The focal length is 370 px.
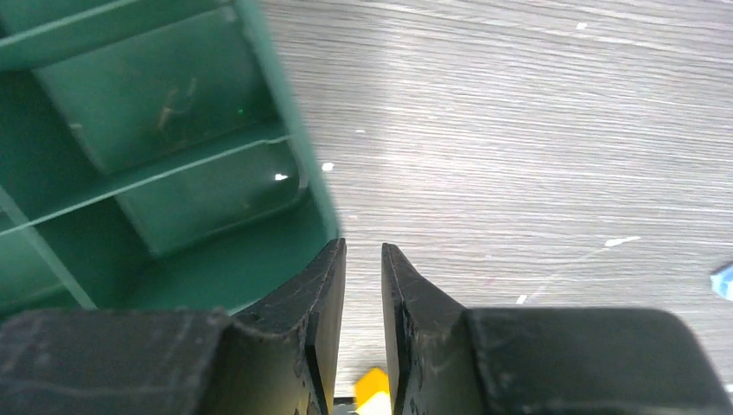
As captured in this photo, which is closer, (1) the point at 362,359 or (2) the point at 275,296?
(2) the point at 275,296

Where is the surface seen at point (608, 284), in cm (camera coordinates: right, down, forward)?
(19.7, 6.2, 30.5)

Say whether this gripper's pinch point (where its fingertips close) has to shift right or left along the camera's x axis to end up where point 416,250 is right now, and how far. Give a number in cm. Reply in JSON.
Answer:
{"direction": "right", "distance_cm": 3.6}

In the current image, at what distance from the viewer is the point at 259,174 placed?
22.3 centimetres

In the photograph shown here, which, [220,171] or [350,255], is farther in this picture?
[350,255]

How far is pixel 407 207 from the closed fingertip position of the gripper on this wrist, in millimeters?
104

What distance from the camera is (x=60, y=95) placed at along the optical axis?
0.190 metres

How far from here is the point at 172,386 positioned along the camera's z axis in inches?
1.20

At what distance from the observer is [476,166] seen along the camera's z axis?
24.5 cm

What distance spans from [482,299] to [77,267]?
10.09 inches

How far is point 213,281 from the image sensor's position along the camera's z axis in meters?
0.202

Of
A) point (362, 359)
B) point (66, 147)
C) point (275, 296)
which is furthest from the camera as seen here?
point (362, 359)

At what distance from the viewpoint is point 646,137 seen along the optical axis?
10.17 inches

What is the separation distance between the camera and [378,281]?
26.6cm

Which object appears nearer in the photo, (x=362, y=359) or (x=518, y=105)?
(x=518, y=105)

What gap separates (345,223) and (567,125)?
160 millimetres

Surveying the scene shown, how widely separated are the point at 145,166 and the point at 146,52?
0.059 m

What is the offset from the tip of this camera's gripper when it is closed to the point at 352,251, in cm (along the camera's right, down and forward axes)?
(-0.8, 1.2, 10.4)

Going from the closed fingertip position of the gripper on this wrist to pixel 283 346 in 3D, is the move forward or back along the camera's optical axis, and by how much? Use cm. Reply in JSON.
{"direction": "back", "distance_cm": 9.9}

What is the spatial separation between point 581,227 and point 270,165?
22.8cm

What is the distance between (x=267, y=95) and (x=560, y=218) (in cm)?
21.8

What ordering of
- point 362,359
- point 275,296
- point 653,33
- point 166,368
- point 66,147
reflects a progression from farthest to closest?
point 362,359, point 653,33, point 66,147, point 275,296, point 166,368

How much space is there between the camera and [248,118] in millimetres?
210

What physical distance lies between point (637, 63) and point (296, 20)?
0.214 m

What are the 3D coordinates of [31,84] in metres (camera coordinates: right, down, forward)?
(-0.165, -0.061, 0.181)

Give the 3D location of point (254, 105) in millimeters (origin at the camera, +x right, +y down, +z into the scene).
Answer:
(-64, -57, 208)

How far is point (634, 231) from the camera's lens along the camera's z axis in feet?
0.946
